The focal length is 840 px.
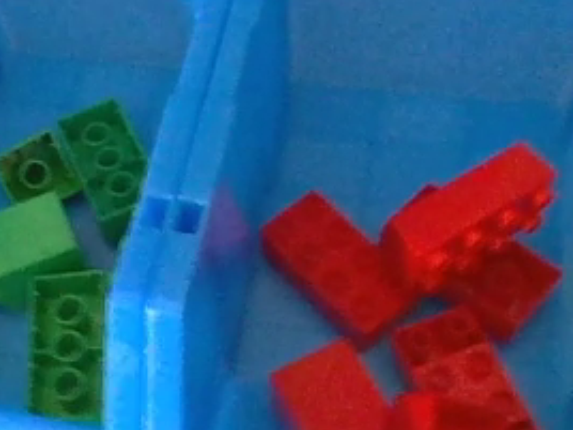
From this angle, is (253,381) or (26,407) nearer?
(26,407)

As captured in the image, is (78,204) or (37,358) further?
(78,204)

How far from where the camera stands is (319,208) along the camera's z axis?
359 mm

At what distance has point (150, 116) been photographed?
1.340 feet

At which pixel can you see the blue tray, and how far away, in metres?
(148, 324), 0.236 metres

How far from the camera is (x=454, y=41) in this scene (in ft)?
1.241

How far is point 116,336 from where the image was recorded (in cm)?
23.8

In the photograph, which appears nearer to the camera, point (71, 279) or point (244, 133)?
point (244, 133)

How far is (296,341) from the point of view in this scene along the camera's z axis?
348 millimetres

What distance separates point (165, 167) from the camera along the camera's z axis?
0.261 meters

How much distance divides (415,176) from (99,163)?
0.144 metres

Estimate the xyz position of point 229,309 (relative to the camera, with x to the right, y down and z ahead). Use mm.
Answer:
(-21, 35, 309)

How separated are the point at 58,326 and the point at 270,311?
8.8 cm

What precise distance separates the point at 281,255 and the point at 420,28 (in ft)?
0.385

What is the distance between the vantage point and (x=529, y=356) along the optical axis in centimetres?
34.4

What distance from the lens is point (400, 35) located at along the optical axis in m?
0.380

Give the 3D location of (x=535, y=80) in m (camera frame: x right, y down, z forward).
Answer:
(0.107, -0.059, 0.387)

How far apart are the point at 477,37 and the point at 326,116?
0.255 ft
